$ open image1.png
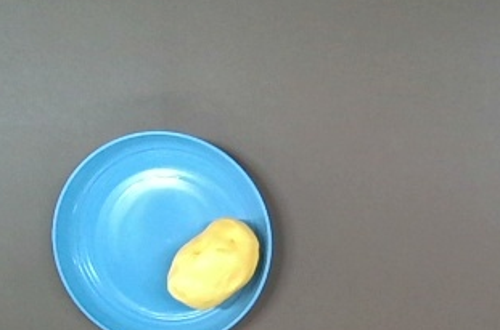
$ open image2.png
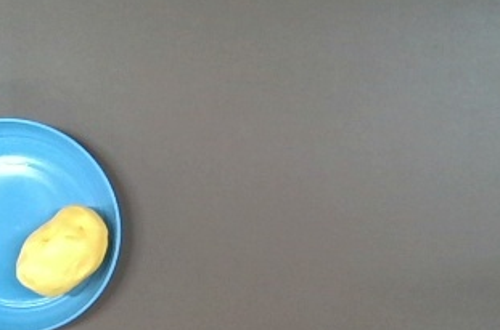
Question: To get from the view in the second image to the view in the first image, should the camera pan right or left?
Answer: left

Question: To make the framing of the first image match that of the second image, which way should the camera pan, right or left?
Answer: right

